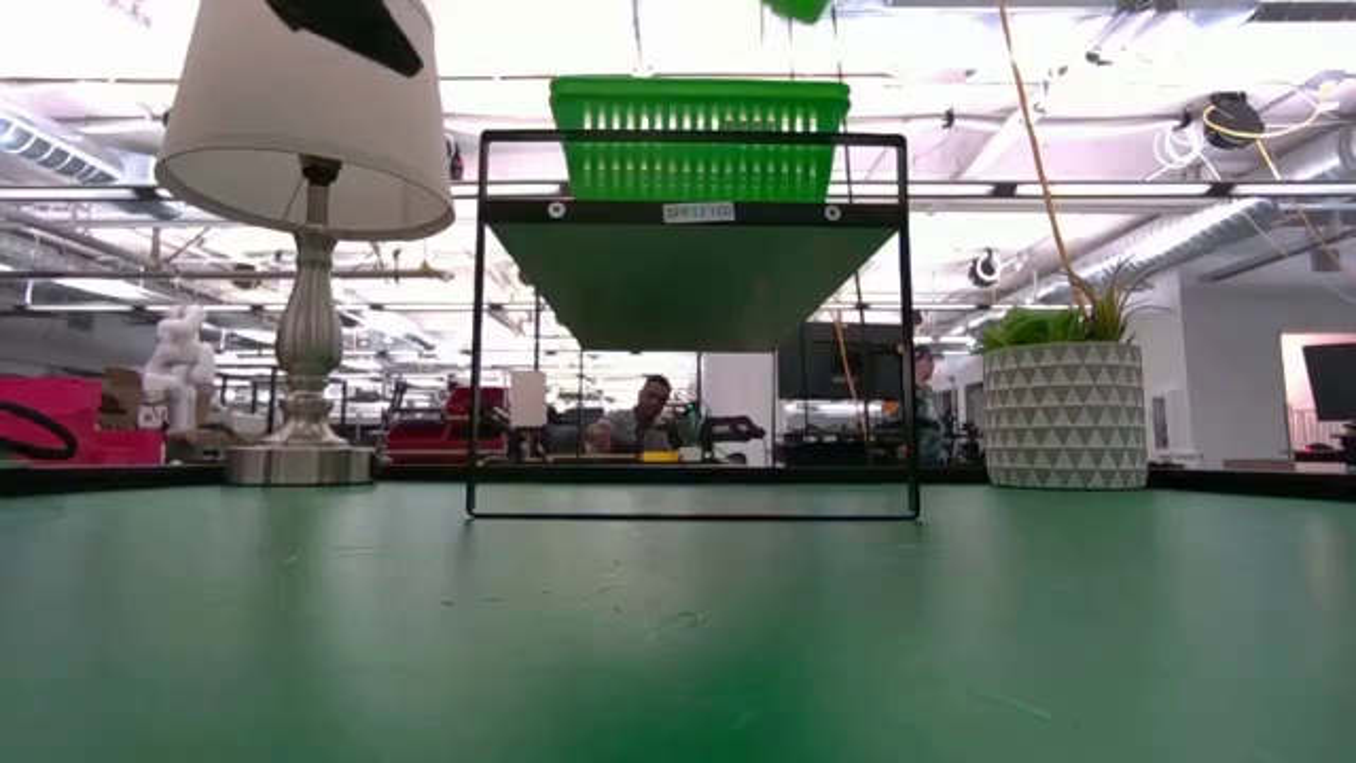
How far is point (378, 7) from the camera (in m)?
0.36
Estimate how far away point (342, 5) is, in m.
0.35
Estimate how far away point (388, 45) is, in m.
0.36
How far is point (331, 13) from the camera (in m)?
0.35
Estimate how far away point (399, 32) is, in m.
0.36
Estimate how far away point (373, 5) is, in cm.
35.5
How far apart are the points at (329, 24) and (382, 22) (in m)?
0.03
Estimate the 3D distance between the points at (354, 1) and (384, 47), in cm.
2.4
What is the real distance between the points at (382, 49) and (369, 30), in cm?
1.0
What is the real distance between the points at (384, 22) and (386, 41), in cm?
0.9
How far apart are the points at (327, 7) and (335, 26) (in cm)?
0.9
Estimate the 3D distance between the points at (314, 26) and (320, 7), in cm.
3.3
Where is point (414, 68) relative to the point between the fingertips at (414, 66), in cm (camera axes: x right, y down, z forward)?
-0.1, 0.0, 0.3
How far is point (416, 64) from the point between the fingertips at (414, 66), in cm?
0.6
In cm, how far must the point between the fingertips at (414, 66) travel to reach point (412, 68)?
0.7
